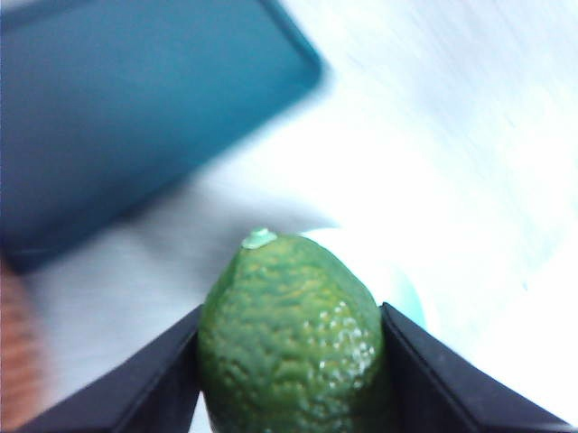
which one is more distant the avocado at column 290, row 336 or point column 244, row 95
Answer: point column 244, row 95
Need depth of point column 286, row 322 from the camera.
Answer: around 10.0 centimetres
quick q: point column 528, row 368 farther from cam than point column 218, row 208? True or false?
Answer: true
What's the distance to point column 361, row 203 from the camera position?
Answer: around 32.5 centimetres
